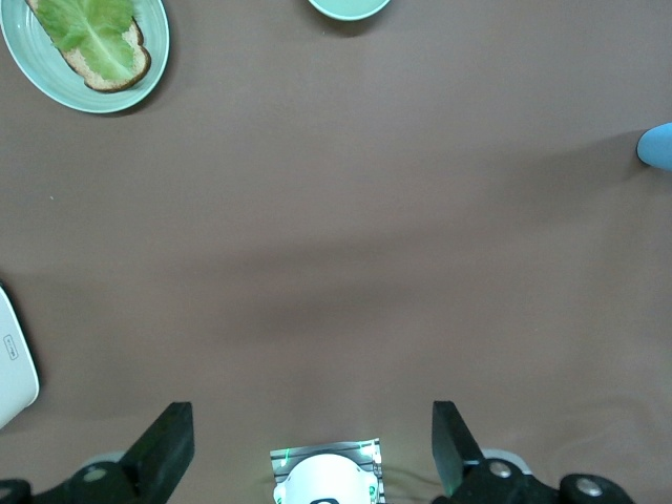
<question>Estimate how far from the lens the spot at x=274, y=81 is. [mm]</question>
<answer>558 millimetres</answer>
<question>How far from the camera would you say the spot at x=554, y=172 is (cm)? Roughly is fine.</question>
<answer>62 centimetres</answer>
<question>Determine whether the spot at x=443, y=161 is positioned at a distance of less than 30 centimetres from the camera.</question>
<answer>No</answer>
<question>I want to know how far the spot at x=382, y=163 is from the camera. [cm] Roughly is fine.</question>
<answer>60 centimetres</answer>
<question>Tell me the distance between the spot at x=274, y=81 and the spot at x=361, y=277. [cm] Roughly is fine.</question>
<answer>31 centimetres</answer>
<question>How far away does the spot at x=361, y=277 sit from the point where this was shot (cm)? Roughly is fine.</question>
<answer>64 centimetres</answer>
